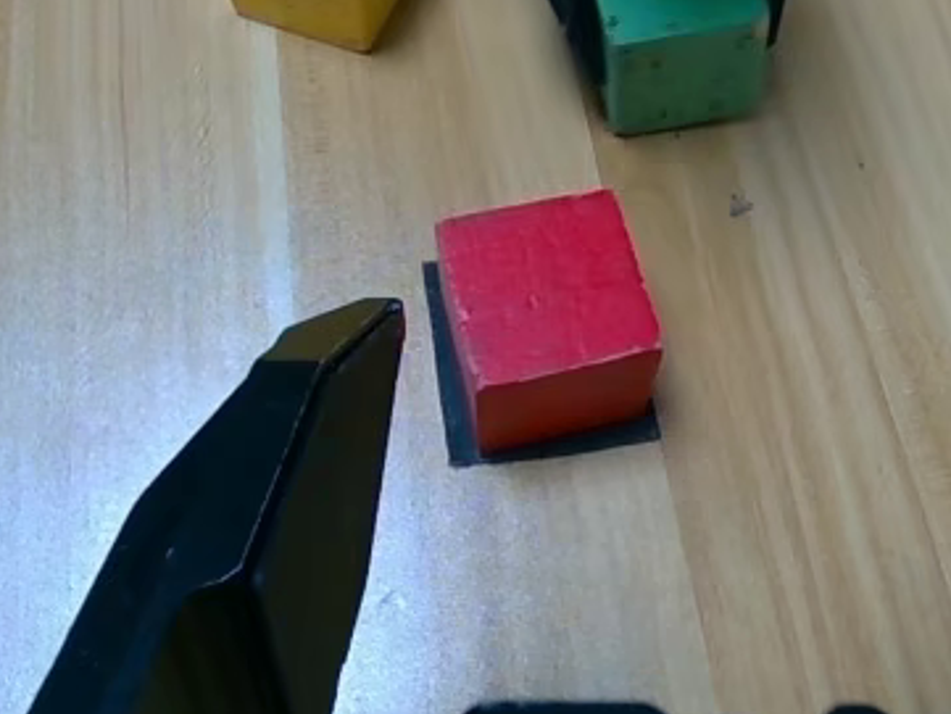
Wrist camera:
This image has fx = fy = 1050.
[request] Reading the photo row by row from the top, which of the red block at x=546, y=296 or the green block at x=686, y=11 would you reach first? Answer in JSON.
[reply] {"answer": "the green block"}
[request] After exchanging the two side halves of this picture, would the right half contain the green block at x=686, y=11? Answer in JSON.
[reply] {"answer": "no"}
